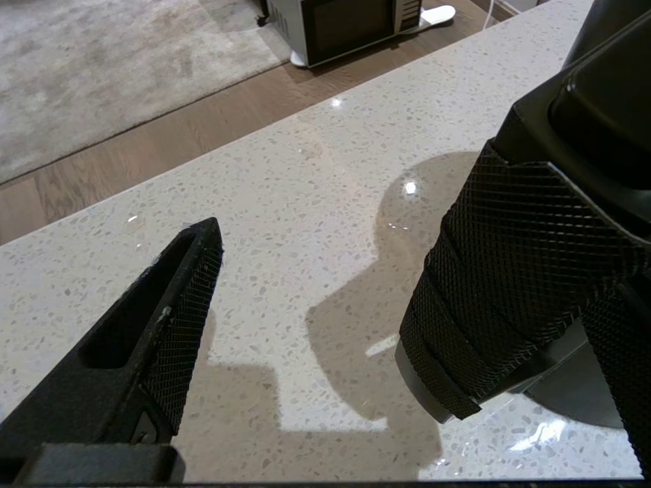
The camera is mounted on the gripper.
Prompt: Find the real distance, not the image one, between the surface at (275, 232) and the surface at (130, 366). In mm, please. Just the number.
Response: 197

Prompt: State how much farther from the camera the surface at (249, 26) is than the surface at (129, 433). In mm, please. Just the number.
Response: 1774

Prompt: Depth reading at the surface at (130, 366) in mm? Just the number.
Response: 74

